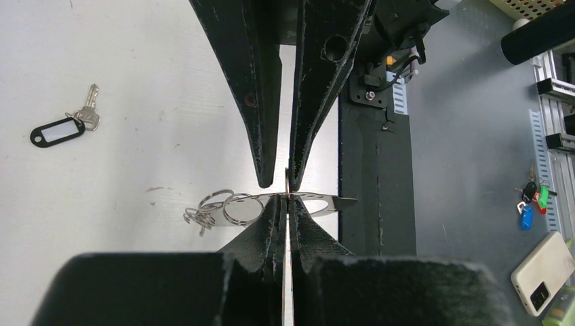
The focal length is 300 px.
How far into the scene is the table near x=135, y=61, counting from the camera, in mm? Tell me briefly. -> The distance from the camera to the table near x=135, y=61 is 346 mm.
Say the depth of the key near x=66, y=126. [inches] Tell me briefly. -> From the lens, the key near x=66, y=126 is about 12.0 in away.
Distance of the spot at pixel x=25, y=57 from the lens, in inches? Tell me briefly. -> The range from the camera to the spot at pixel x=25, y=57 is 12.0 in.
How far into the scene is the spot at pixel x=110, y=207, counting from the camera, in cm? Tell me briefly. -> From the viewpoint of this photo, the spot at pixel x=110, y=207 is 30.8 cm away.
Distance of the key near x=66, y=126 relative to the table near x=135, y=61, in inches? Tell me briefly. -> The straight-line distance between the table near x=135, y=61 and the key near x=66, y=126 is 4.2 in.
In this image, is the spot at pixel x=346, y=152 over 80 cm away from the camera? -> No.
